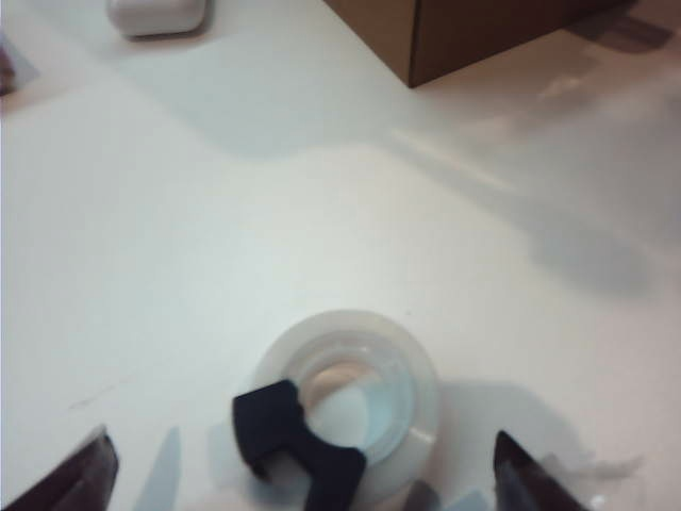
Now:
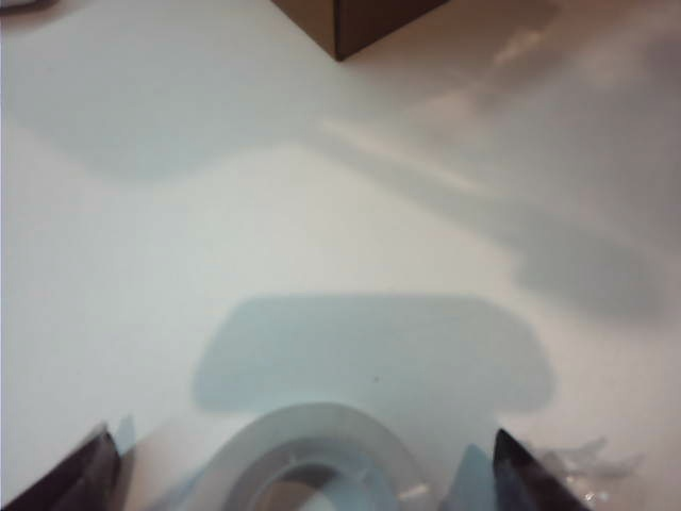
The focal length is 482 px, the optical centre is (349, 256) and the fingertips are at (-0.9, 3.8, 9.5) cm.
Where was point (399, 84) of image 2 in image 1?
[457, 108]
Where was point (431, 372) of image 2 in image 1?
[455, 315]
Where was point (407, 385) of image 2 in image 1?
[435, 321]
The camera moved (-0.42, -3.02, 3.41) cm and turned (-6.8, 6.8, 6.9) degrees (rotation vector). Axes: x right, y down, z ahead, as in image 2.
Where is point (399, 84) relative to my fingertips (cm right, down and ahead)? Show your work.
Match in image 1: (457, 108)
Lens distortion: small
Corrected for the turn = (457, 108) rotated by (6.8, -6.8, -6.9) degrees = (379, 37)
Disparity in y = 37 - 84 = -47 px
Pixels from centre = 37 - 256 = -219 px
Depth = (focal length * move down - pixels from centre * move ahead) / disparity = (482 * (-3.02) - (-219) * 3.41) / (-47) = (-1455.64 - (-746.79)) / (-47) = -708.85 / (-47) = 15.1 cm
Right of the camera = (x - centre x) * depth / focal length = (399 - 349) * 15.1 / 482 = 1.6 cm
Down from the camera = (y - centre y) * depth / focal length = (84 - 256) * 15.1 / 482 = -5.4 cm
Offset = (right, down, depth) - fingertips = (1.6, -5.4, 15.1) - (-0.9, 3.8, 9.5) = (2.5, -9.2, 5.6) cm
Would the fingertips close on that exact spot? no
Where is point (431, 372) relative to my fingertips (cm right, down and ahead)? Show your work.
Match in image 1: (455, 315)
Lens distortion: small
Corrected for the turn = (455, 315) rotated by (6.8, -6.8, -6.9) degrees = (399, 248)
Disparity in y = 248 - 372 = -124 px
Pixels from centre = 248 - 256 = -8 px
Depth = (focal length * move down - pixels from centre * move ahead) / disparity = (482 * (-3.02) - (-8) * 3.41) / (-124) = (-1455.64 - (-27.28)) / (-124) = -1428.36 / (-124) = 11.5 cm
Right of the camera = (x - centre x) * depth / focal length = (431 - 349) * 11.5 / 482 = 2.0 cm
Down from the camera = (y - centre y) * depth / focal length = (372 - 256) * 11.5 / 482 = 2.8 cm
Offset = (right, down, depth) - fingertips = (2.0, 2.8, 11.5) - (-0.9, 3.8, 9.5) = (2.9, -1.0, 2.0) cm
Would the fingertips close on that exact spot? no
